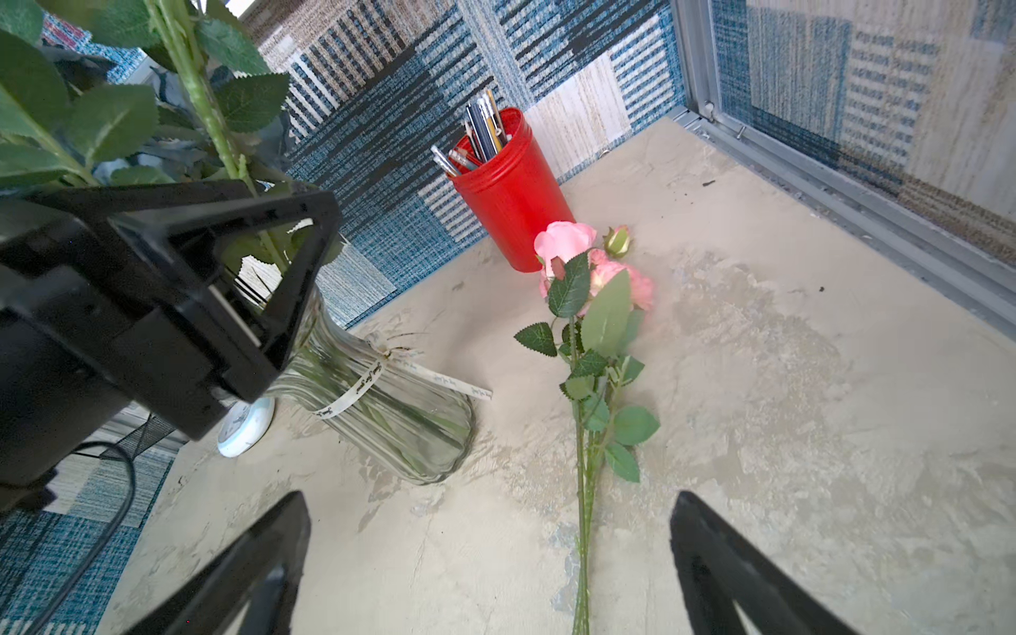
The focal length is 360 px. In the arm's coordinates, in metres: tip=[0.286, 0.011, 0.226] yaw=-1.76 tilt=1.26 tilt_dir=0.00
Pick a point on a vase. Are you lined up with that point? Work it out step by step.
Vase: pixel (407, 422)
Spot straight below the gripper: (671, 608)
Error right in the image ≈ -0.173 m
Error up in the image ≈ 0.125 m
Image right, in the arm's axes = (cos(yaw), sin(yaw)) = (cos(-1.76), sin(-1.76)) = (-0.188, -0.982)
Image up, in the arm's axes = (-sin(yaw), cos(yaw)) = (0.982, -0.188)
Move = error right × image right + error up × image up = -0.173 × (-0.188, -0.982) + 0.125 × (0.982, -0.188) = (0.155, 0.146) m
Target = tip + move = (0.286, 0.011) + (0.155, 0.146) = (0.441, 0.157) m
Length of the move = √(0.155² + 0.146²) = 0.213 m
Lined up (within 0.02 m)? 0.213 ≥ 0.02, so no
